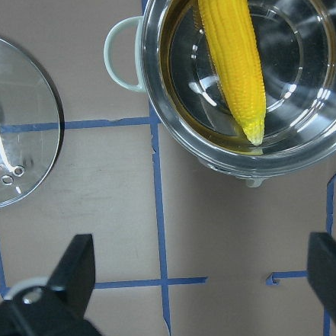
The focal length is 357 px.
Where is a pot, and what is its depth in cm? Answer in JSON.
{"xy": [154, 54], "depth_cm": 33.8}
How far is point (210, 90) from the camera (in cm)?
43.3
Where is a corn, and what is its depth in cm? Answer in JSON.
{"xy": [234, 54], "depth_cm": 36.8}
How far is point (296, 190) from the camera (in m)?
0.49
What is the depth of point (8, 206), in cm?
49.8
